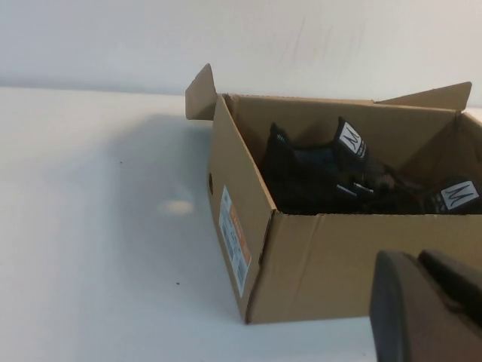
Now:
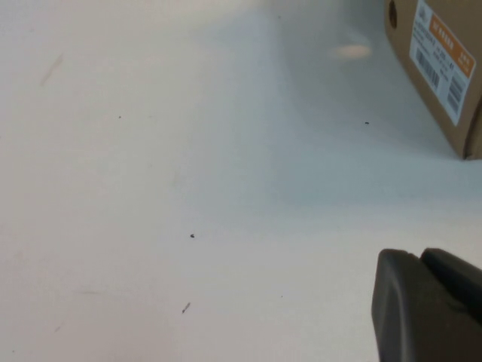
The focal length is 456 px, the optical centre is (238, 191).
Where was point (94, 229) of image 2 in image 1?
out of view
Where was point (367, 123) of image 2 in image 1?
[178, 283]
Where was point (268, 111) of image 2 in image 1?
[94, 266]
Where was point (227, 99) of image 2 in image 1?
[57, 249]
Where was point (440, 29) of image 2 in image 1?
[235, 218]
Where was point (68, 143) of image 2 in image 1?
out of view
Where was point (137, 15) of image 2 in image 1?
out of view
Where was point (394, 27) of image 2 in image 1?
[211, 193]
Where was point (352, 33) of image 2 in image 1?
[181, 188]
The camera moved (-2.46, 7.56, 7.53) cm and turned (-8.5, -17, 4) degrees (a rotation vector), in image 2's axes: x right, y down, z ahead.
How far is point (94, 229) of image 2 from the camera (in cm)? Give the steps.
Same point in image 1: out of view, so can't triangulate
Estimated depth ≈ 29.8 cm
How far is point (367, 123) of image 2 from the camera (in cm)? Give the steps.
Same point in image 1: (178, 283)
Lens distortion: small
Corrected for the turn = (178, 283) rotated by (8.5, 17, -4) degrees = (319, 213)
Parallax in y = 213 − 123 = 90 px
Pixels from centre = 213 − 191 = 22 px
Depth = (focal length × move down − pixels from centre × move ahead) ÷ parallax = (456 × 7.56 − 22 × 7.53) ÷ 90 = (3447.36 − 165.66) ÷ 90 = 3281.7 ÷ 90 = 36.5 cm
